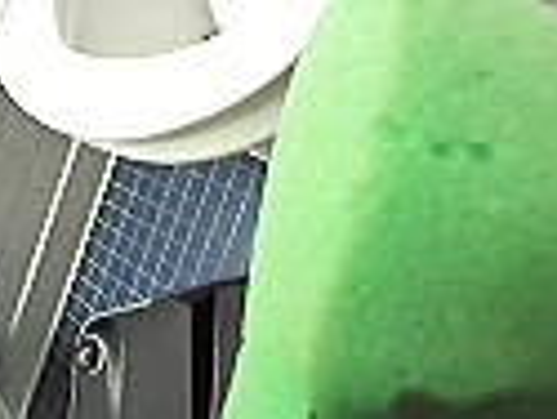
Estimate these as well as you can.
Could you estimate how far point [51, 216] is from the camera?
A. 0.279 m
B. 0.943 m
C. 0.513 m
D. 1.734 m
B
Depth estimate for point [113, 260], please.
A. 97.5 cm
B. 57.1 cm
A
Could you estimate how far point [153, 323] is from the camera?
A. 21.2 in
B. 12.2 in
A
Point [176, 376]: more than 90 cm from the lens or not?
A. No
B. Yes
A
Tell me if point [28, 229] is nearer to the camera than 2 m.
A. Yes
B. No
A
